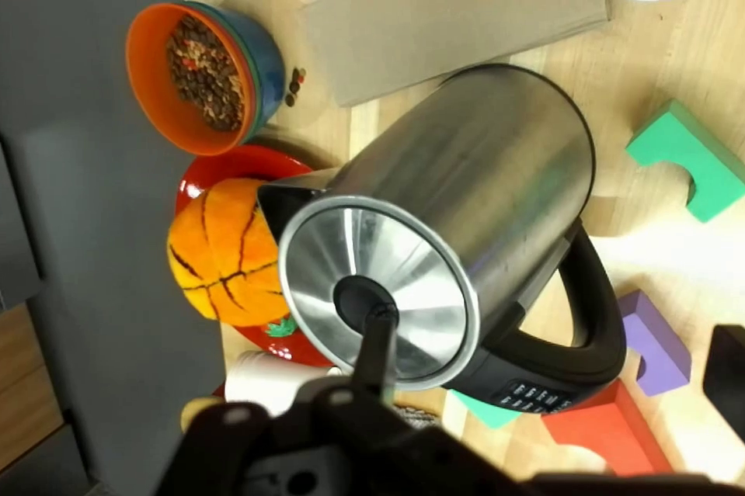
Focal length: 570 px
I'd like to know the distance between the kettle at (428, 234) and the red plate at (252, 161). (in inches) No need to be exact. Don't use digits.
=> Thirteen inches
How far into the scene is the handle at (590, 362), counting from the camera (inches)? No need to be exact. Don't use digits.
=> Thirteen inches
Determine whether the lid at (366, 261) is narrower than 3.4 inches. True or false?
=> False
Which of these two is further from the camera: the kettle at (428, 234), the orange bowl at (172, 113)?
=> The orange bowl
